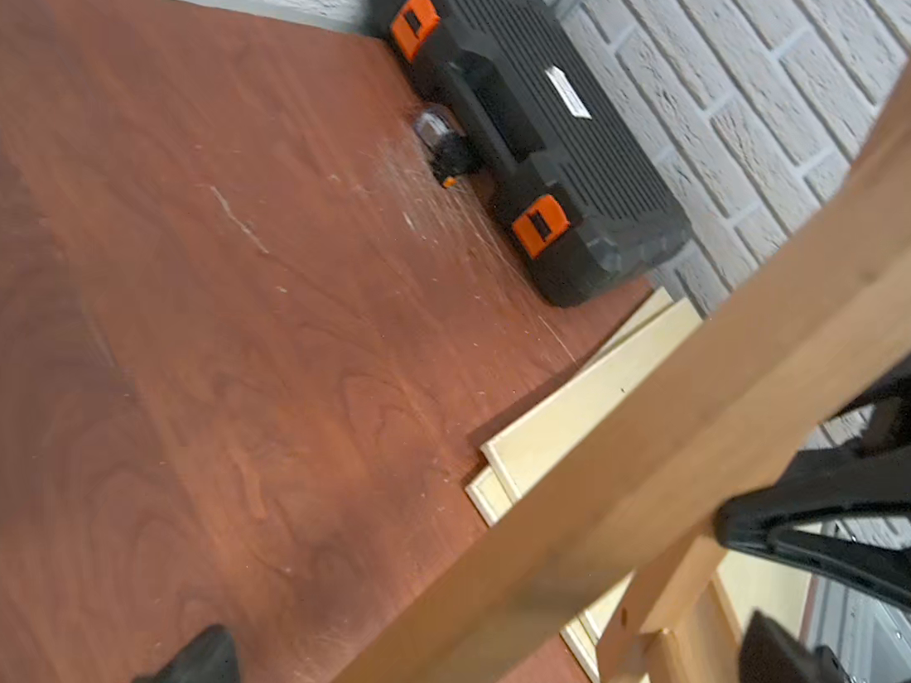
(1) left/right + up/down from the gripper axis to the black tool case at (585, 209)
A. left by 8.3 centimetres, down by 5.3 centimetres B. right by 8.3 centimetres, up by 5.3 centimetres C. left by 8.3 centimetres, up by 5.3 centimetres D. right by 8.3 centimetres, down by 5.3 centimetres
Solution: D.
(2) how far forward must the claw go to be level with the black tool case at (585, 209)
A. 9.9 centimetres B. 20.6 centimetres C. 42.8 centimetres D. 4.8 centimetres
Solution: C.
